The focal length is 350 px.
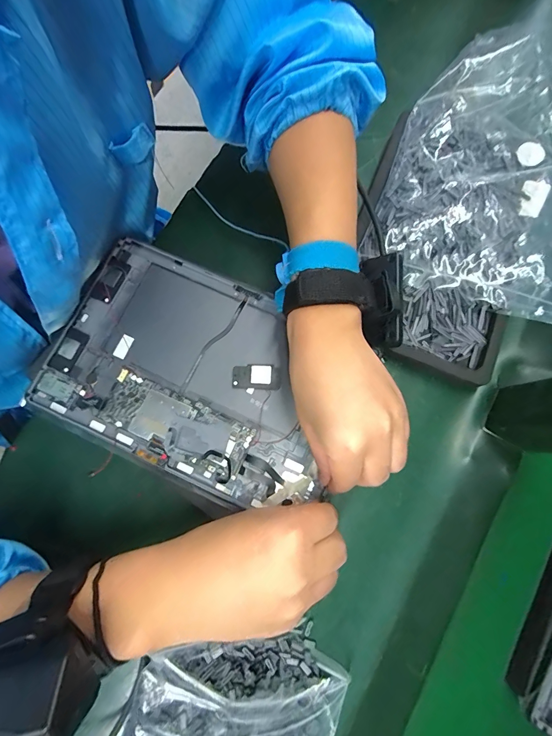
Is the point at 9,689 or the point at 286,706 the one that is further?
the point at 286,706

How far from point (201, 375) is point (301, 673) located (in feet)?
0.798

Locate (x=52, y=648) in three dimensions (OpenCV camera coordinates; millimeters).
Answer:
(-98, 123, 154)

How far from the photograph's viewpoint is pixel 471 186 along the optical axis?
1.035 ft

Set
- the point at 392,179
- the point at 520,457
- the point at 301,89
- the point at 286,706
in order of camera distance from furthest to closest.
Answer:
the point at 392,179 > the point at 520,457 > the point at 286,706 > the point at 301,89

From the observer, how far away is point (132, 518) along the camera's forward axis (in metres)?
0.295

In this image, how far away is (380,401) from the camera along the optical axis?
21.6cm

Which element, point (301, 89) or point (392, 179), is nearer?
point (301, 89)

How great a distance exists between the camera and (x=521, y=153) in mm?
346

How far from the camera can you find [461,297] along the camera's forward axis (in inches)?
12.37

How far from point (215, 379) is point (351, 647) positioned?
238 mm

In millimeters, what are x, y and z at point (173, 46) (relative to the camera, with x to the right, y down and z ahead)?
(-64, -200, 219)

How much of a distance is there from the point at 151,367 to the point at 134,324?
0.139ft

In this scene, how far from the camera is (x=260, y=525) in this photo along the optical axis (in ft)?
0.656

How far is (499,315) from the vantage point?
0.312m

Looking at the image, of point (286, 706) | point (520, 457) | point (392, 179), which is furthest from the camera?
point (392, 179)

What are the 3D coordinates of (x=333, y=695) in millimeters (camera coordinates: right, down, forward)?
(43, 249, 266)

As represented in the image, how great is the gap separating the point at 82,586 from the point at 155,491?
0.111 metres

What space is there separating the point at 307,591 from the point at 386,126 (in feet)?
1.420

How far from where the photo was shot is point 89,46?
0.200 m

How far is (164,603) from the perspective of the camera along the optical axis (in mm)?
188

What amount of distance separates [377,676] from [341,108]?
1.381 ft

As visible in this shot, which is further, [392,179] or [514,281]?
[392,179]
